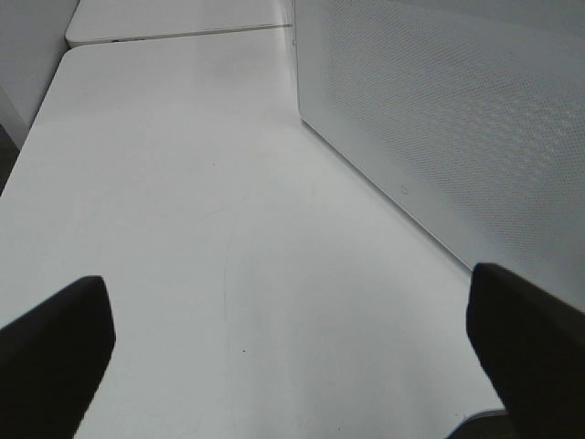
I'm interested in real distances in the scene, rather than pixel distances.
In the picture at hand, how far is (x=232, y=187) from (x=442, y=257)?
0.228 metres

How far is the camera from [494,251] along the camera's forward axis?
1.191 ft

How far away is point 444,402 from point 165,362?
22.3 cm

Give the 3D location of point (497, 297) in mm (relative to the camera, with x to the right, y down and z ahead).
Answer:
(48, 23, 107)

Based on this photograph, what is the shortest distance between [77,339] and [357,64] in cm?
34.7

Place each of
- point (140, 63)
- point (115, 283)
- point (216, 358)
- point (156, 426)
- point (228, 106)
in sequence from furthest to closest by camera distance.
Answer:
point (140, 63) → point (228, 106) → point (115, 283) → point (216, 358) → point (156, 426)

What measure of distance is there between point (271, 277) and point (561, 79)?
0.906ft

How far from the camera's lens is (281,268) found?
426 mm

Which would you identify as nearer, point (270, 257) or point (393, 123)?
point (393, 123)

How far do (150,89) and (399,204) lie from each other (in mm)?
377

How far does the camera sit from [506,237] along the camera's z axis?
342 mm

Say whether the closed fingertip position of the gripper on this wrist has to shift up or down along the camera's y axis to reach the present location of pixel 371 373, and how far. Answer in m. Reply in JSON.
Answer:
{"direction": "down", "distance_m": 0.106}

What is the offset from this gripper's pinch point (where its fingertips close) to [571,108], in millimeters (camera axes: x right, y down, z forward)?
(156, -82, 132)

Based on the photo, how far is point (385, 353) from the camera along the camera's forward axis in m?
0.370

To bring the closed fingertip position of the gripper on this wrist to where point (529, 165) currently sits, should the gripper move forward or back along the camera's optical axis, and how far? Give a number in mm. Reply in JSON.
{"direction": "forward", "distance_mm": 173}

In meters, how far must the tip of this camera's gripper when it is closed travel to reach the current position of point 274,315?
0.285

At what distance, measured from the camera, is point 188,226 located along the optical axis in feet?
1.525

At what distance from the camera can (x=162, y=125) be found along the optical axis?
568mm

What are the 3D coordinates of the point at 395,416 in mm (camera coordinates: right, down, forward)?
(78, 162, 339)

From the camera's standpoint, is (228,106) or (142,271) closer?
(142,271)

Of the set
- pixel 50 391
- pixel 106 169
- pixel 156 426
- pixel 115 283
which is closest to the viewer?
pixel 50 391

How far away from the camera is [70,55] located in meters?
0.684

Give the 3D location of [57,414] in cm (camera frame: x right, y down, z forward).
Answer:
(-4.9, 4.5, 9.5)

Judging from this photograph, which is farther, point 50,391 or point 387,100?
point 387,100

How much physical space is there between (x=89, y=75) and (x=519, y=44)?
22.68 inches

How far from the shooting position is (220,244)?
17.62 inches

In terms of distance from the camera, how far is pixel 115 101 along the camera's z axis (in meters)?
0.607
